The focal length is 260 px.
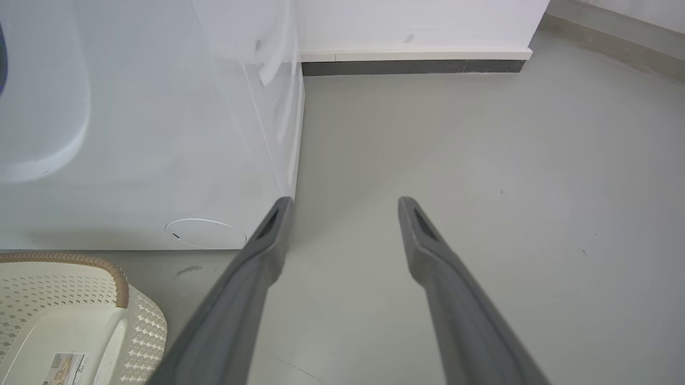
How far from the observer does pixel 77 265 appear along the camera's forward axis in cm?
31.5

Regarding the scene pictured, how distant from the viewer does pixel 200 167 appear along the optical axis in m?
0.273

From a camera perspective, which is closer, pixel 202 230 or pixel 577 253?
pixel 202 230

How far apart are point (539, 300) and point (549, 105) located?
0.587 m

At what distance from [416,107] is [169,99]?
0.648 metres

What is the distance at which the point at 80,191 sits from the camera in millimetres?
299

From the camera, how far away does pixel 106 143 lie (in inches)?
9.43

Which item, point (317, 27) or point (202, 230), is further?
point (317, 27)

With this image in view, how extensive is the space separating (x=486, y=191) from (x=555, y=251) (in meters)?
0.162

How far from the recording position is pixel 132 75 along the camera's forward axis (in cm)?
18.8

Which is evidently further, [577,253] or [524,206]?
[524,206]

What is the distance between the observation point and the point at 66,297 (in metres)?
0.383

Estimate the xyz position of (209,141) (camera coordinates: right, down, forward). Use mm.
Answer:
(-122, -44, 245)

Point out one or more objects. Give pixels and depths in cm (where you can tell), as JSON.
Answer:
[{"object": "dark skirting", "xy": [412, 67], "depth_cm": 81.4}, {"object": "washing machine", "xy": [150, 133], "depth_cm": 23.3}, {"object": "basket", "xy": [31, 289]}]

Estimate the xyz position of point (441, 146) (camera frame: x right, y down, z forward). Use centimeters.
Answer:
(24.2, -10.3, 63.6)

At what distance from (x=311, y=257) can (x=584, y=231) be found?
1.708ft

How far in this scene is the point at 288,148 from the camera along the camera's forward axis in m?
0.468

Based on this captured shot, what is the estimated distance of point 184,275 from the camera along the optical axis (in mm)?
447
